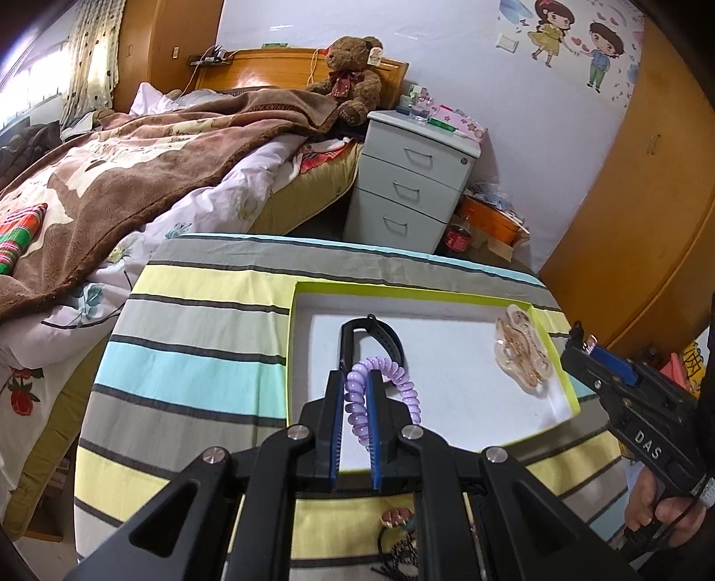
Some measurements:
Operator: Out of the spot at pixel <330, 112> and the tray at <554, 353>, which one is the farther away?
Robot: the spot at pixel <330, 112>
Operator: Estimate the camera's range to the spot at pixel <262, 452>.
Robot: 2.8 in
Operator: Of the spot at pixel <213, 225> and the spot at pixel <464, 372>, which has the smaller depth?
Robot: the spot at pixel <464, 372>
